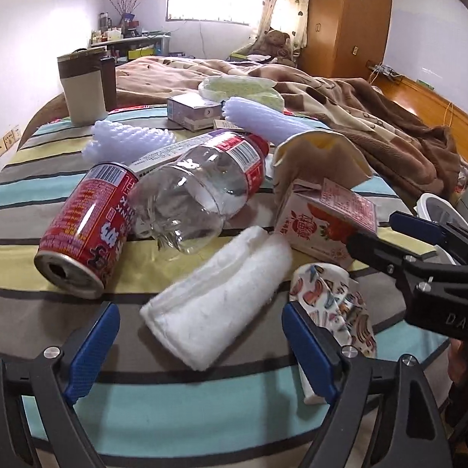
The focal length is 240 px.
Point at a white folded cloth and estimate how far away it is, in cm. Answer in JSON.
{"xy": [219, 296], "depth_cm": 12.2}
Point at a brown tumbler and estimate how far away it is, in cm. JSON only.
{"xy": [82, 86], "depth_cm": 26.5}
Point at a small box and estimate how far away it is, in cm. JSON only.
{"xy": [193, 110], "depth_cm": 27.7}
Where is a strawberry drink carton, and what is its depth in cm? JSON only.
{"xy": [319, 220], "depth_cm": 14.4}
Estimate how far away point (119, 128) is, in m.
0.158
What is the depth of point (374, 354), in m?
0.092
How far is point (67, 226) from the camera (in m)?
0.114
